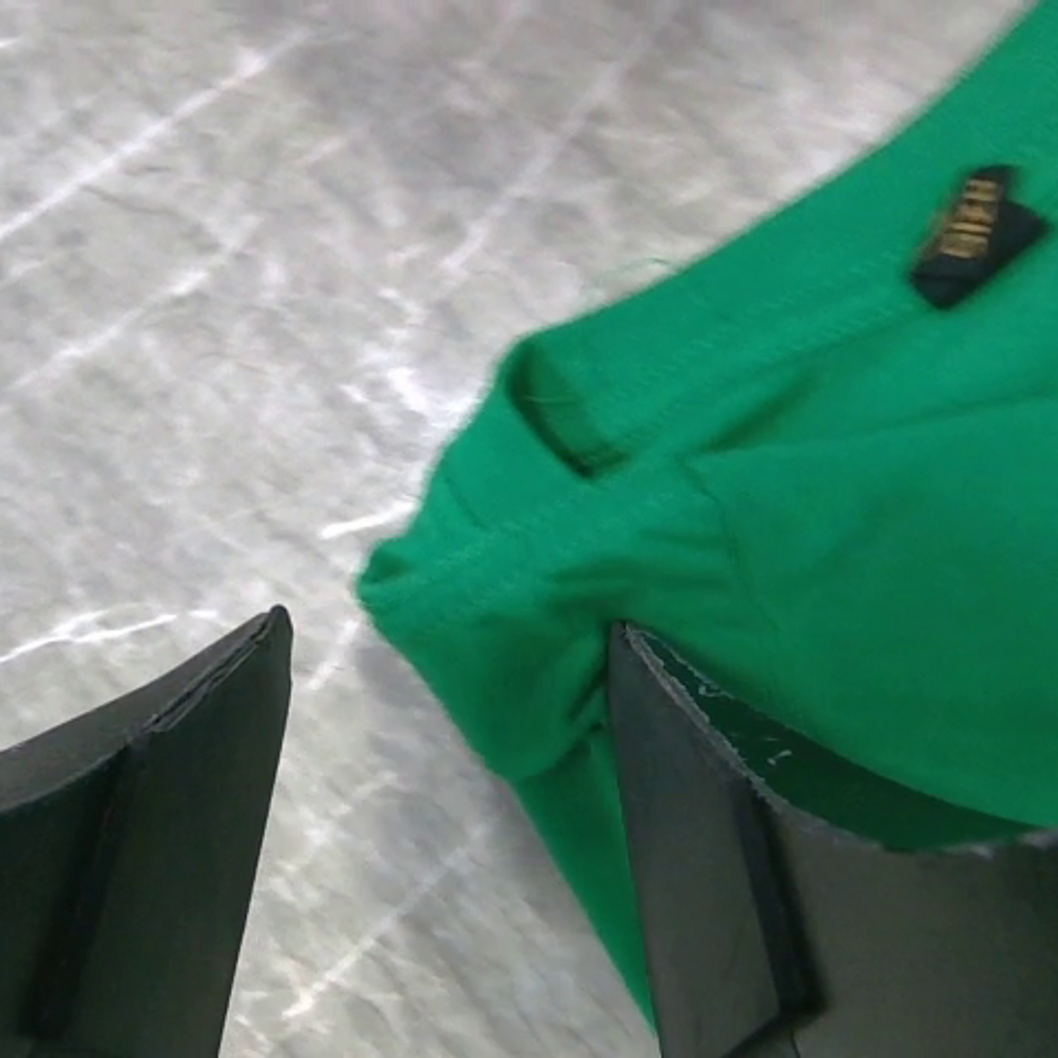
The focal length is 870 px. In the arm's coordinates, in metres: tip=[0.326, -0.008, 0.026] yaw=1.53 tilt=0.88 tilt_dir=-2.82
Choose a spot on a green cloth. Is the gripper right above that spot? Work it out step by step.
Green cloth: at (904, 516)
Going straight down, the gripper lands at: (469, 628)
Gap right in the image: about 0.071 m
Gap up in the image: about 0.023 m
Image right, in the arm's axes = (cos(yaw), sin(yaw)) = (cos(1.53), sin(1.53)) = (0.041, 0.999)
Image up, in the arm's axes = (-sin(yaw), cos(yaw)) = (-0.999, 0.041)
Move = gap right * image right + gap up * image up = 0.071 * (0.041, 0.999) + 0.023 * (-0.999, 0.041) = (-0.020, 0.072) m
Goal = tip + move = (0.326, -0.008) + (-0.020, 0.072) = (0.306, 0.064) m
Length of the move = sqrt((-0.020)^2 + 0.072^2) = 0.075 m
Lined up (within 0.02 m)? 0.075 >= 0.02, so no
